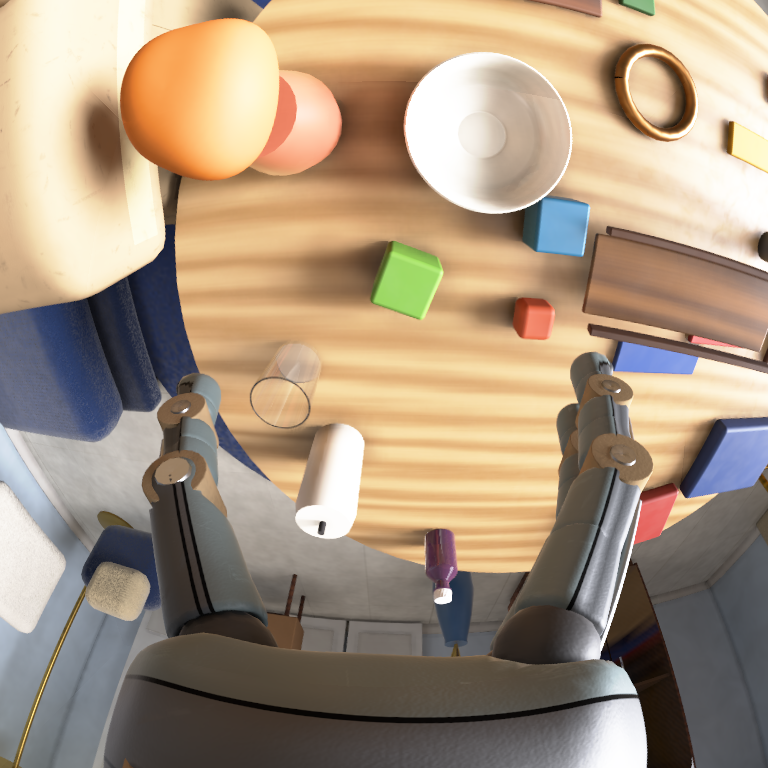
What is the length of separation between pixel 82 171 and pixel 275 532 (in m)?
2.09

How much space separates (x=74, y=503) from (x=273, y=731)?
3.18 m

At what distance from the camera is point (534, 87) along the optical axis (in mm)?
254

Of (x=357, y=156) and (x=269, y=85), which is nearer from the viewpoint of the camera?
(x=269, y=85)

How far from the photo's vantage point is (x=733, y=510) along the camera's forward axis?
6.075 feet

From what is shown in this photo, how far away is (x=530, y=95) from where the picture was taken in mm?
268

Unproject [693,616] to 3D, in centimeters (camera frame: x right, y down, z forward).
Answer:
(278.2, 209.0, 221.4)

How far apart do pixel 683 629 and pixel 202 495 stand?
13.022 ft

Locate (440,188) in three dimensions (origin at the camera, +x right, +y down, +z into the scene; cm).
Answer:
(4.9, -17.1, 30.5)

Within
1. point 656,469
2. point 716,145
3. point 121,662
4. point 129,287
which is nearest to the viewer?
point 716,145

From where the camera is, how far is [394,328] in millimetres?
435

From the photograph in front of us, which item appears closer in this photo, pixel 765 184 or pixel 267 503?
pixel 765 184

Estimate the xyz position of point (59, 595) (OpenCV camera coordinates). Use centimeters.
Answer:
(-247.7, 161.4, 187.8)

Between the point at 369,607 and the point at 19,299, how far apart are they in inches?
110.68

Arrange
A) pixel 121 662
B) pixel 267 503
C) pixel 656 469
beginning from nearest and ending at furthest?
pixel 656 469, pixel 267 503, pixel 121 662

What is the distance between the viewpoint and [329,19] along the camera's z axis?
252 millimetres

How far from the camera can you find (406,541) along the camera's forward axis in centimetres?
65.7

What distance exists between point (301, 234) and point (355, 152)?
0.10 meters

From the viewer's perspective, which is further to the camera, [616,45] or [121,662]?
[121,662]

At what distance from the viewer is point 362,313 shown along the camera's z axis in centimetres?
42.6

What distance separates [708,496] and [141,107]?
1000 mm

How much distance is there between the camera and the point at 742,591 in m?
1.96

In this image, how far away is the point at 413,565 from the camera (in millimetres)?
2079
